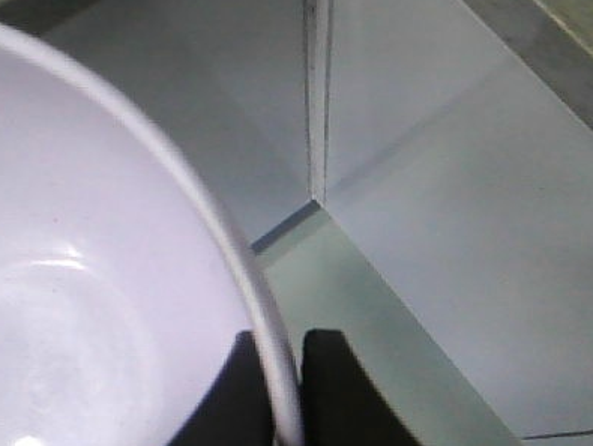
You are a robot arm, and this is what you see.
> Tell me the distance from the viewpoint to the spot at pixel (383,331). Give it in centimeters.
109.9
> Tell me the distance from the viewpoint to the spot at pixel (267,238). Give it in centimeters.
106.0
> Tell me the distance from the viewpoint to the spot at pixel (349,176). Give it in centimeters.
81.1
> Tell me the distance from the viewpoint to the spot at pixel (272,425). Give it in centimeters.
9.3
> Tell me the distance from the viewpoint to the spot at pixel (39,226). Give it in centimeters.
15.8
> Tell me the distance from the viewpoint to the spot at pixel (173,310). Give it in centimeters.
14.9
